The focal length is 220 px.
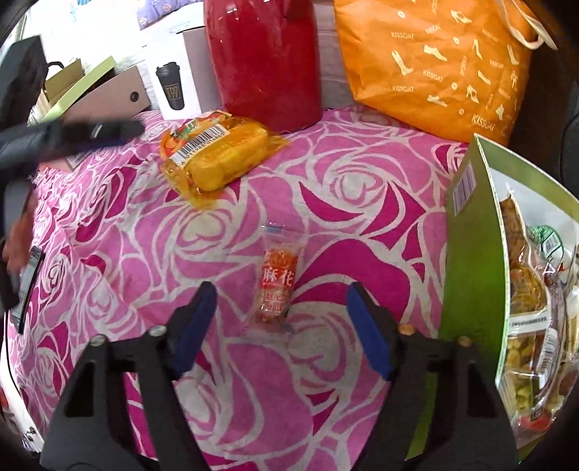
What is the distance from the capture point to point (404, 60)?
0.459 feet

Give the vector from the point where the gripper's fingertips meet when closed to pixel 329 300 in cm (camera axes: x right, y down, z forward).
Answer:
(3.0, 0.8, 0.2)

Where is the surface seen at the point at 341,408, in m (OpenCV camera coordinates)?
(0.035, 0.102, 0.092)

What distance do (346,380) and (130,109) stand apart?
594 millimetres

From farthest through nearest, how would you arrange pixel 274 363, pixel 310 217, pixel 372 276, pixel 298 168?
1. pixel 298 168
2. pixel 310 217
3. pixel 372 276
4. pixel 274 363

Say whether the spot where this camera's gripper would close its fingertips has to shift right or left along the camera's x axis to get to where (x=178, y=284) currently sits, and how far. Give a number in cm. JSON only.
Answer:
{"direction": "left", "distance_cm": 7.4}

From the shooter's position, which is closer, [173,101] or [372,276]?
[372,276]

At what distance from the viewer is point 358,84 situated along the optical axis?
17.8cm

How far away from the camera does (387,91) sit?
0.553ft

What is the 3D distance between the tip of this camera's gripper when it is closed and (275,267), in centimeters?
1.4

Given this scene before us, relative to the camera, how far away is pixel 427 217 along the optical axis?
0.153 metres

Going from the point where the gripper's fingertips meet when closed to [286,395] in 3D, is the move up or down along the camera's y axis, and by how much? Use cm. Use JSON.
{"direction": "down", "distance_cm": 5.8}

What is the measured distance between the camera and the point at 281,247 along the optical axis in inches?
6.07

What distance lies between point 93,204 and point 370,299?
315 mm

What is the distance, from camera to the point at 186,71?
23.7cm

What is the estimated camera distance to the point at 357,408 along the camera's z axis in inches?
3.55

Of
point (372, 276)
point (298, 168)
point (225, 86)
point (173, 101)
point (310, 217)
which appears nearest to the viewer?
point (372, 276)

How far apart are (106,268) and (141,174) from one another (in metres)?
0.119

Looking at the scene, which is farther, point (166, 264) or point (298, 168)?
point (298, 168)

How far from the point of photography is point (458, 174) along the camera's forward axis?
131 millimetres

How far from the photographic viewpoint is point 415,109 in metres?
0.177

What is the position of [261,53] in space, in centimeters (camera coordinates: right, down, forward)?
(-1.9, -18.1, 17.8)

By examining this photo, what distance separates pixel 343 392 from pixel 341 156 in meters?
0.189

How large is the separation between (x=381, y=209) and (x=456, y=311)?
96 millimetres

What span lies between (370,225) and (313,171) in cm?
6.9

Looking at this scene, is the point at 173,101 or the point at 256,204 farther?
the point at 173,101

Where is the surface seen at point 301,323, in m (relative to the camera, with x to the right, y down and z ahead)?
(0.013, 0.057, 0.125)
